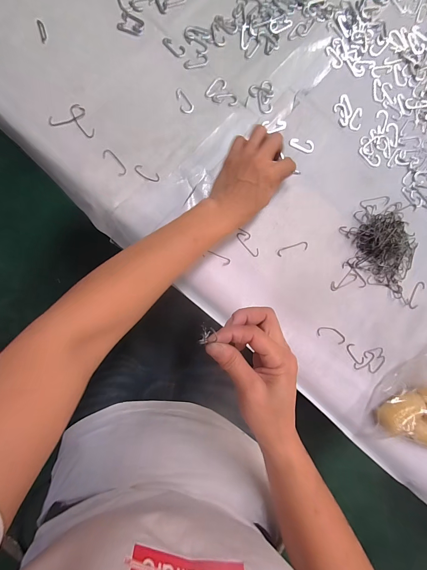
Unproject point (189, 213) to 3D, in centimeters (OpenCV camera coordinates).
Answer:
(-2.7, -8.0, 32.3)

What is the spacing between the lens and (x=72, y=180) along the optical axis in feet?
1.290

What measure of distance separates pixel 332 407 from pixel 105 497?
293mm

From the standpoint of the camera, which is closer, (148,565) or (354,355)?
(148,565)

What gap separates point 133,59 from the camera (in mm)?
406

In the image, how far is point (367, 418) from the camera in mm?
393

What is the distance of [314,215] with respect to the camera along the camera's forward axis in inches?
16.18

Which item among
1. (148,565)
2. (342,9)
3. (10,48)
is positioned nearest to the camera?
(148,565)

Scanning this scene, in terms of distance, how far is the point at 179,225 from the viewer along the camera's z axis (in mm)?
312

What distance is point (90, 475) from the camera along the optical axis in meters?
0.334

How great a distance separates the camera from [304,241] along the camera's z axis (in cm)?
40.6

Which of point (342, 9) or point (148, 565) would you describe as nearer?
point (148, 565)

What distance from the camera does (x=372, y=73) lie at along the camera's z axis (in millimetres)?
438

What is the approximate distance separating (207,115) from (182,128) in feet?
0.139

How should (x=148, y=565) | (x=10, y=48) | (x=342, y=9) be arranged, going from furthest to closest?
(x=342, y=9) > (x=10, y=48) > (x=148, y=565)

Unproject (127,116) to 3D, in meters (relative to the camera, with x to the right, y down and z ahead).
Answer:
(-0.120, -0.232, 0.397)

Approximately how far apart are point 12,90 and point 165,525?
51.8cm

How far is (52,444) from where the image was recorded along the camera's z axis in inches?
8.13

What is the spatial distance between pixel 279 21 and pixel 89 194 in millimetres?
383

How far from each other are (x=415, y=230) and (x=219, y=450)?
402 millimetres

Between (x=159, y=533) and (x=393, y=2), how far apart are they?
743 mm

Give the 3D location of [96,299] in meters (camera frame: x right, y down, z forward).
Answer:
(-0.103, 0.012, 0.253)
